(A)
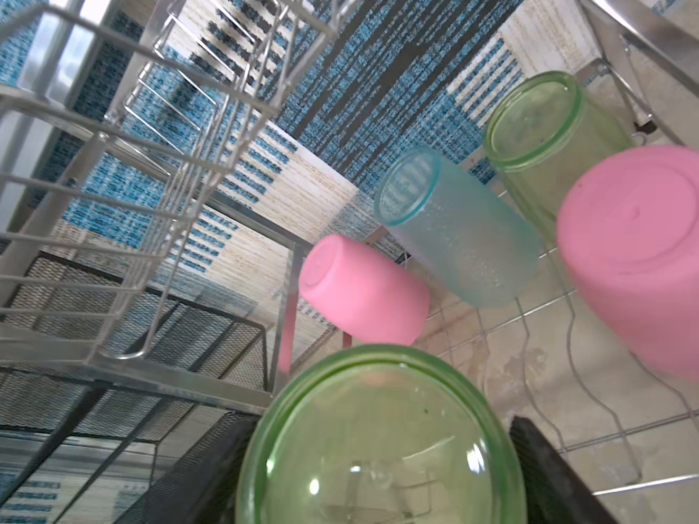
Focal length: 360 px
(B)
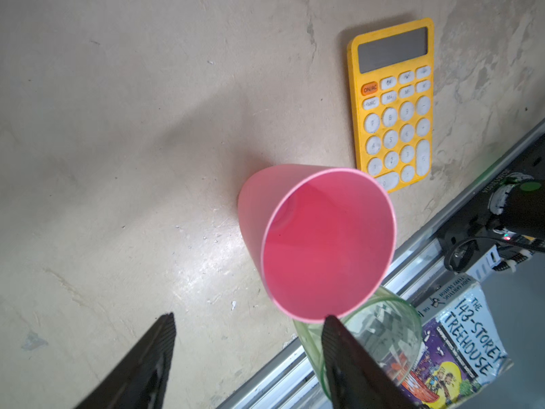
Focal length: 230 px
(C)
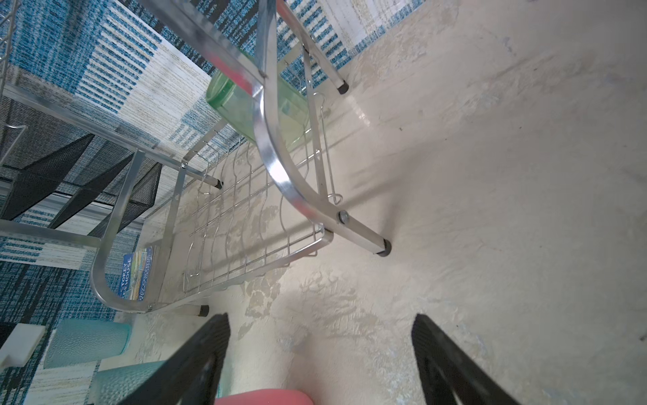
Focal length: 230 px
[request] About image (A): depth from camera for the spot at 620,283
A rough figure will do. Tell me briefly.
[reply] 0.12 m from the camera.
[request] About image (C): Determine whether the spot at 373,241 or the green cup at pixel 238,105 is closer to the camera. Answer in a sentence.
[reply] The spot at 373,241 is closest.
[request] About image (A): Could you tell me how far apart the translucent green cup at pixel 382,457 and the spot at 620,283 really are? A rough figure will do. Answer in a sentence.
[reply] I get 0.11 m.
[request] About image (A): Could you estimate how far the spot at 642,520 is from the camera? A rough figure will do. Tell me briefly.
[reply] Somewhere near 0.20 m.
